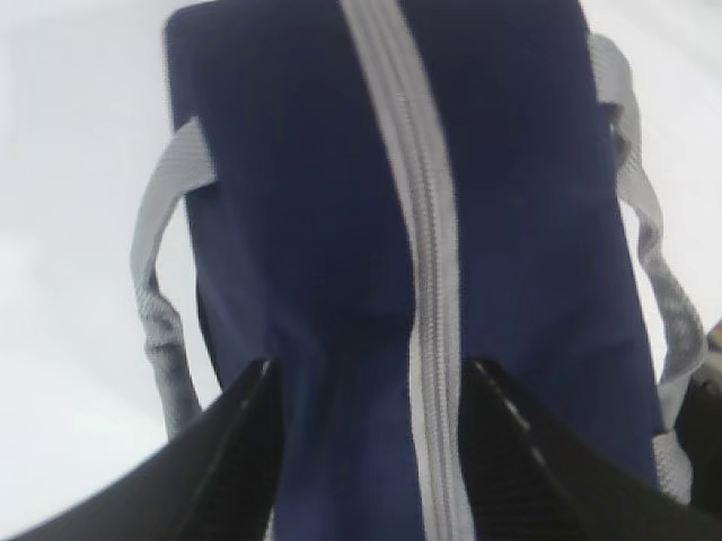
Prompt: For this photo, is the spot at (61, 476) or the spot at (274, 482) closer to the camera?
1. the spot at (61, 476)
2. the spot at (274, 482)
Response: 2

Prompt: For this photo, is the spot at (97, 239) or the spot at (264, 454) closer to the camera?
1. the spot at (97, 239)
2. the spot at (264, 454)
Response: 2

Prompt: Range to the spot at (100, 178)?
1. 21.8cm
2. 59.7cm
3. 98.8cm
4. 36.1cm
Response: 4

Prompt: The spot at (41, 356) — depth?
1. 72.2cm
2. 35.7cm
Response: 2

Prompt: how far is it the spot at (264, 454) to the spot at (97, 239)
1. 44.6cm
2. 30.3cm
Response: 2

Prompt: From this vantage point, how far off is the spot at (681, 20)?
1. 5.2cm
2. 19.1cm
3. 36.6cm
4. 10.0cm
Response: 3

